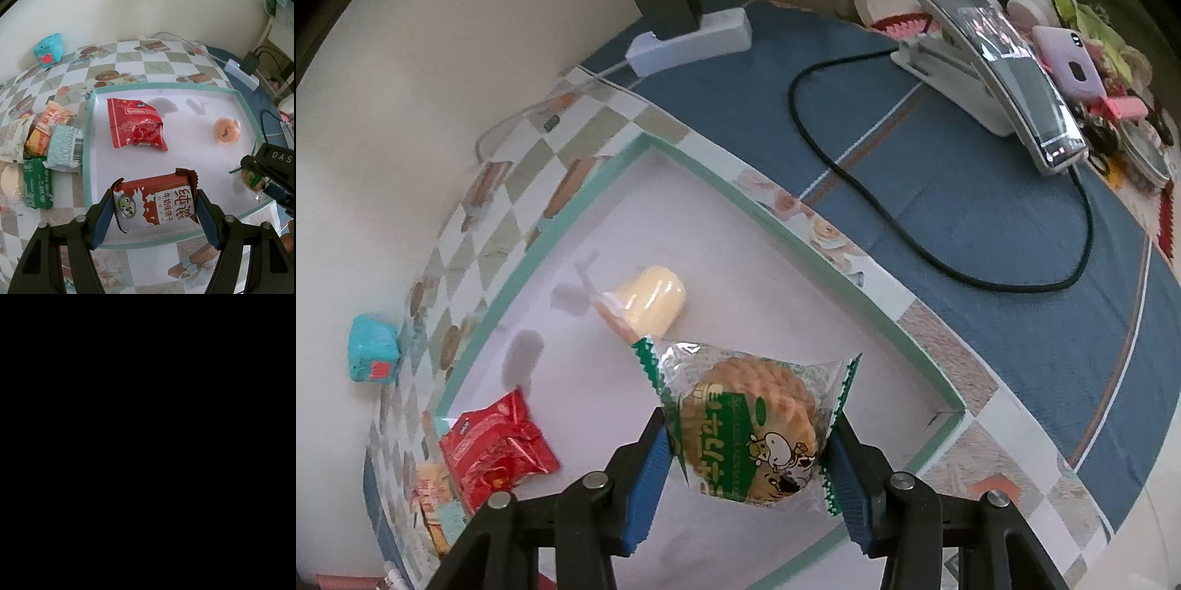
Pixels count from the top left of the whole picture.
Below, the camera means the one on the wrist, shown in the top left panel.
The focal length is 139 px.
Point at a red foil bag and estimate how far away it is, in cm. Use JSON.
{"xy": [136, 124], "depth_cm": 15.4}
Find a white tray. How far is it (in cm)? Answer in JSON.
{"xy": [247, 110], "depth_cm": 22.8}
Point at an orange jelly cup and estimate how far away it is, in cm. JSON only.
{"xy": [227, 130], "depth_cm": 19.5}
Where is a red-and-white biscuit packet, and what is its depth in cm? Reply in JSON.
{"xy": [154, 201], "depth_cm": 10.3}
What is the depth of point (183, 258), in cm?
14.7
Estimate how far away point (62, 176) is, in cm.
17.2
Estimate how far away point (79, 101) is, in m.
0.221
